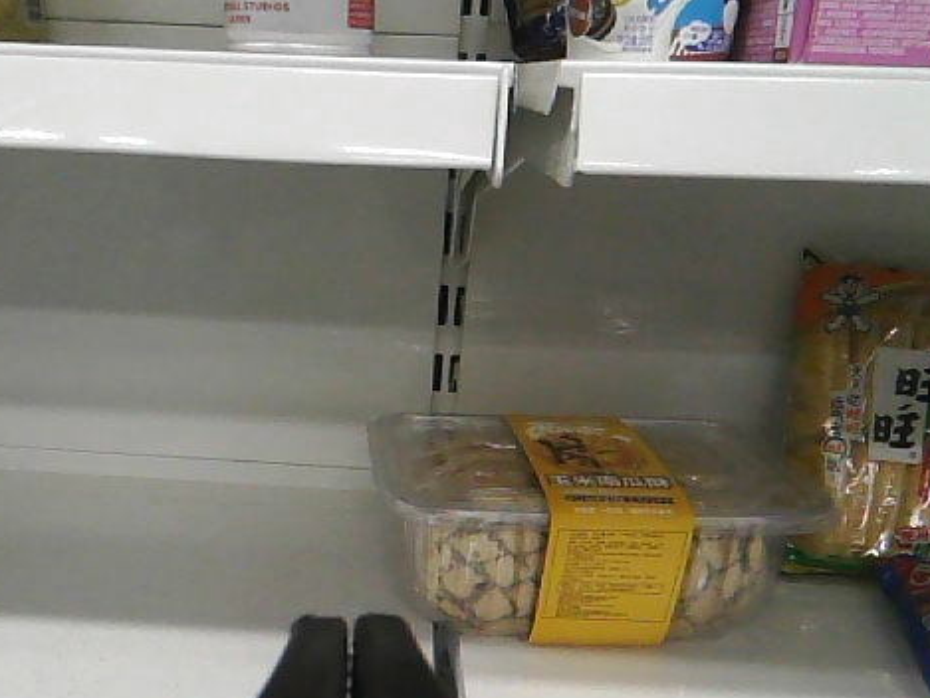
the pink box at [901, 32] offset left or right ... Right by 19.6cm
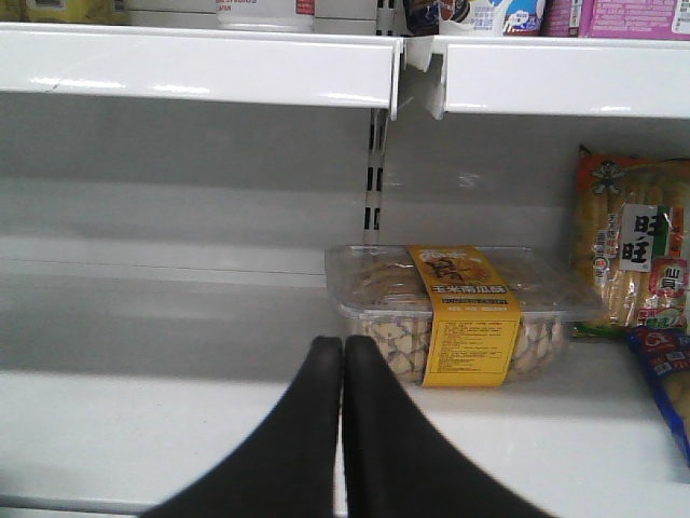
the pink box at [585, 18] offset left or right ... Right by 13.9cm
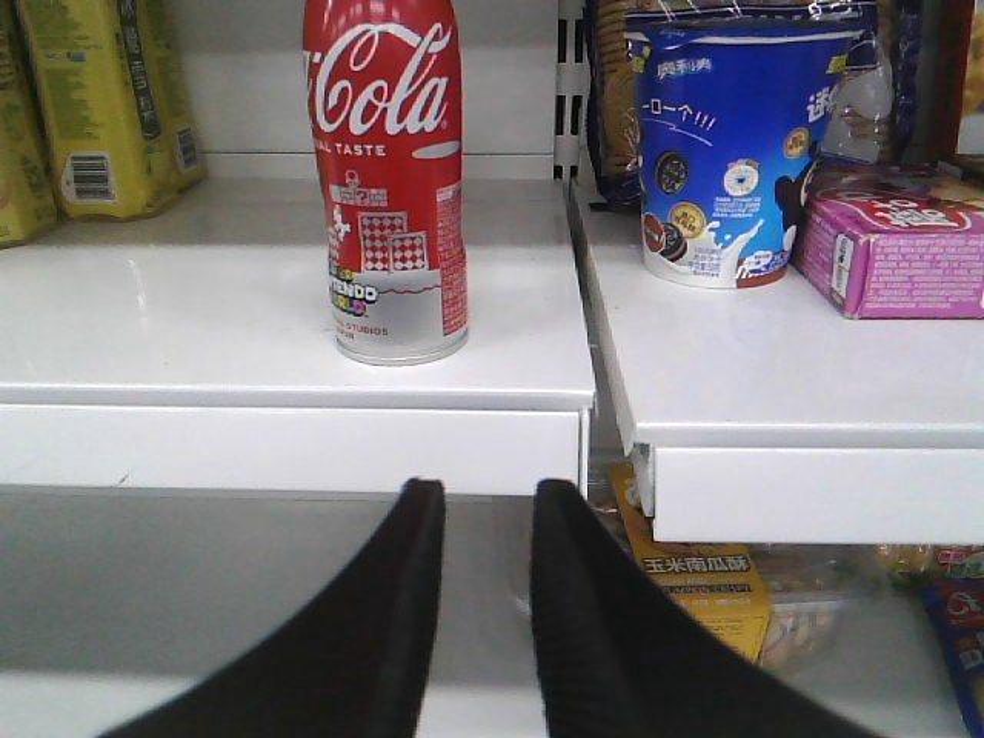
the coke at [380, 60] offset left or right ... Left by 3.3cm
